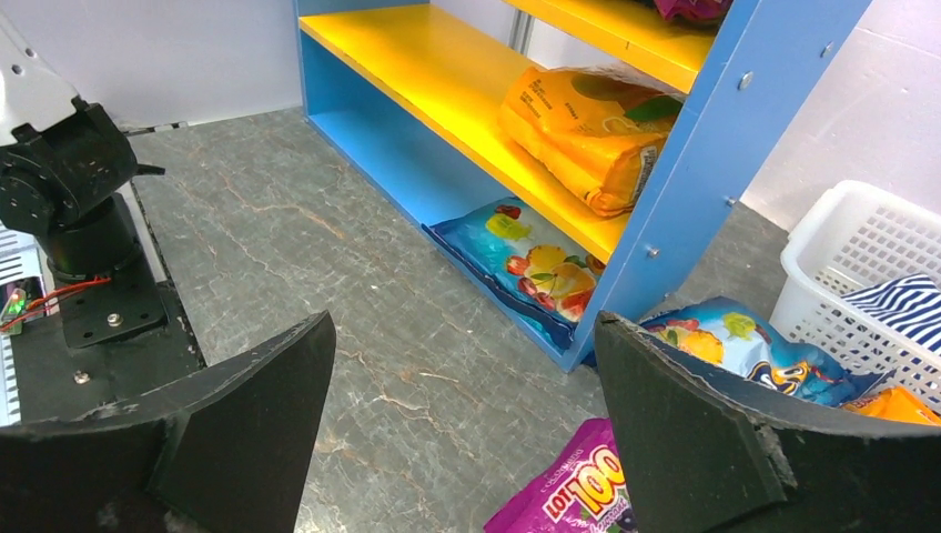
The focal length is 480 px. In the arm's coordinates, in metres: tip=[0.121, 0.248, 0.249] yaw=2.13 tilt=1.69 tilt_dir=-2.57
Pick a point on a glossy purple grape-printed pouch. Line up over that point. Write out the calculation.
Glossy purple grape-printed pouch: pixel (573, 500)
Going straight down, the gripper lands: below the picture
Gap right in the picture ≈ 0.096 m
Gap up in the picture ≈ 0.021 m
Picture right, in the arm's axes = (cos(yaw), sin(yaw)) = (cos(2.13), sin(2.13)) = (-0.531, 0.848)
Picture up, in the arm's axes = (-sin(yaw), cos(yaw)) = (-0.848, -0.531)
Move = gap right × picture right + gap up × picture up = 0.096 × (-0.531, 0.848) + 0.021 × (-0.848, -0.531) = (-0.069, 0.070) m
Target = tip + move = (0.121, 0.248) + (-0.069, 0.070) = (0.052, 0.318) m
Distance to move = √((-0.069)² + 0.070²) = 0.098 m
Lined up before the move (within 0.02 m)? 0.098 ≥ 0.02, so no
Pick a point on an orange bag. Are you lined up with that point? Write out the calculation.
Orange bag: pixel (589, 121)
Going straight down, the gripper lands: below the picture
Gap right in the picture ≈ 0.104 m
Gap up in the picture ≈ 0.249 m
Picture right, in the arm's axes = (cos(yaw), sin(yaw)) = (cos(2.13), sin(2.13)) = (-0.531, 0.848)
Picture up, in the arm's axes = (-sin(yaw), cos(yaw)) = (-0.848, -0.531)
Move = gap right × picture right + gap up × picture up = 0.104 × (-0.531, 0.848) + 0.249 × (-0.848, -0.531) = (-0.266, -0.044) m
Target = tip + move = (0.121, 0.248) + (-0.266, -0.044) = (-0.145, 0.204) m
Distance to move = √((-0.266)² + (-0.044)²) = 0.270 m
Lined up (within 0.02 m)? 0.270 ≥ 0.02, so no
